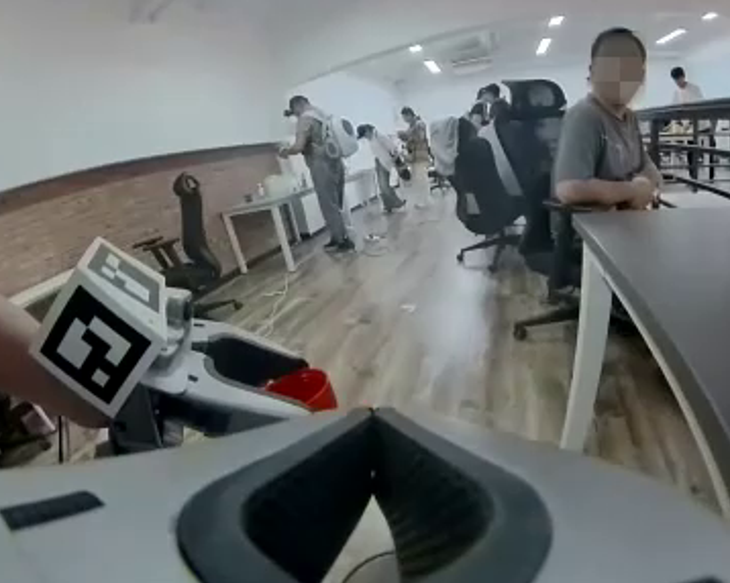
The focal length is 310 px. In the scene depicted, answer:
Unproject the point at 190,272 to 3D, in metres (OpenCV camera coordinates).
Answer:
(-1.296, -0.129, 2.113)

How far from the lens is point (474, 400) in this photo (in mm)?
1164

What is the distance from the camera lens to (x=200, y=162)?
9.431ft

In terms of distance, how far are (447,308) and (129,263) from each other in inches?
70.63

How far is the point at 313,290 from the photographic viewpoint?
2588 mm

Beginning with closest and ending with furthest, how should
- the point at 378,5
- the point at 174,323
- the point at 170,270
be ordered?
the point at 174,323 < the point at 170,270 < the point at 378,5

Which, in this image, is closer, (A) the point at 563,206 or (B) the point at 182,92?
(A) the point at 563,206

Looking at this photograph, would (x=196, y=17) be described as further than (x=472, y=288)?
Yes

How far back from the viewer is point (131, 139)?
7.005 ft

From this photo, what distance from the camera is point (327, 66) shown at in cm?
336.4

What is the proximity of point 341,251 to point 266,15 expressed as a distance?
10.996ft

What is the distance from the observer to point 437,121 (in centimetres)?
173.7

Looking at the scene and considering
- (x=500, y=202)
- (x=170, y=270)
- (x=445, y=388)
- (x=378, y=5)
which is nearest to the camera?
(x=445, y=388)

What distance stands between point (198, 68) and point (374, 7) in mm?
2164

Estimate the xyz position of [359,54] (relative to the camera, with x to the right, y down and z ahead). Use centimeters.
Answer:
(-7.0, -291.4, 316.1)

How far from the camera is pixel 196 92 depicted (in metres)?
2.610

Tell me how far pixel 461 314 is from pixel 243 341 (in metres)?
1.625

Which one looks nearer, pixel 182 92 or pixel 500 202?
pixel 500 202

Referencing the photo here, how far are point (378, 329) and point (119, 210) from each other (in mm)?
2389

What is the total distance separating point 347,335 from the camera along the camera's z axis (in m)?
1.828

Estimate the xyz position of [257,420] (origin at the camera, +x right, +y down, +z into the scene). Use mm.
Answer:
(-72, 89, 197)

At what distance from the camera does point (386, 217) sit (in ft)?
15.720

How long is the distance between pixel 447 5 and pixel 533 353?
3.697m
